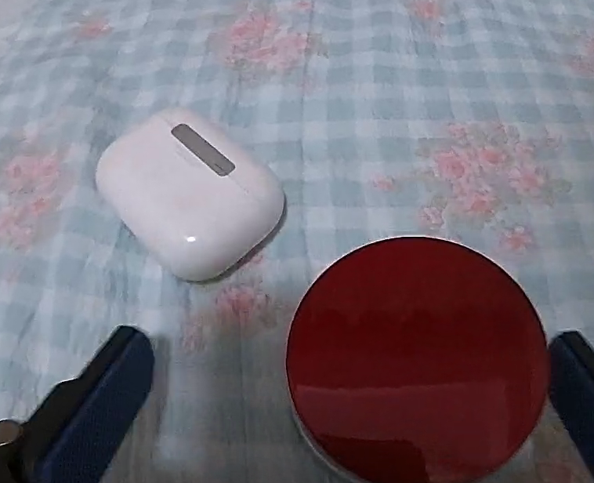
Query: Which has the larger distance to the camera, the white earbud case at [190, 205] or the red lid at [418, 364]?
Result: the white earbud case
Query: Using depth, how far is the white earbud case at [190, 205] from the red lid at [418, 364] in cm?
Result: 7.8 centimeters
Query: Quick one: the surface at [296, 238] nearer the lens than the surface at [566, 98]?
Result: yes
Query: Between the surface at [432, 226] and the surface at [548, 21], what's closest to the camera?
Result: the surface at [432, 226]
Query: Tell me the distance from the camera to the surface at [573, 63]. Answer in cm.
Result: 18.5 centimeters
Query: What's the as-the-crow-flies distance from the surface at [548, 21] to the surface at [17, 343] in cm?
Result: 26.5 centimeters
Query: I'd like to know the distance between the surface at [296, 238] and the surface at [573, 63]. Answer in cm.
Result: 15.3 centimeters
